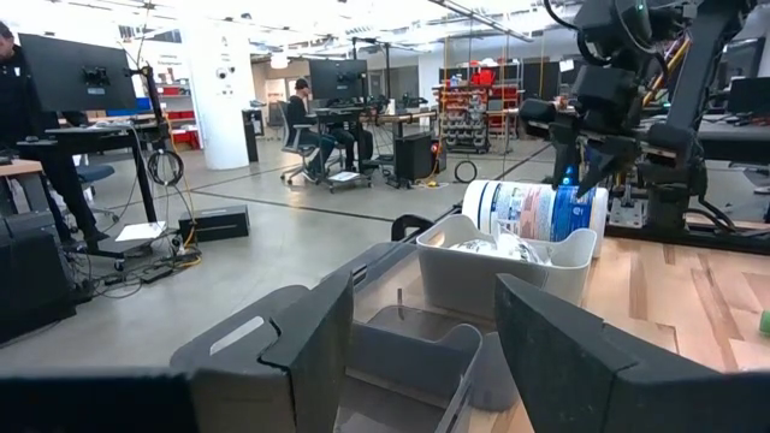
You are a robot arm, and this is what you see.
Q1. Measure the sideways offset of the white plastic bin located at (458, 271) from the jaws. (Unit: centimetres) Format: JSON Count right as positive.
A1. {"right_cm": 5.6}

Q2. How much more forward travel do the fingers need to be level with the white plastic bin located at (458, 271) (centimetres)? Format: JSON
A2. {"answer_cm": 23.6}

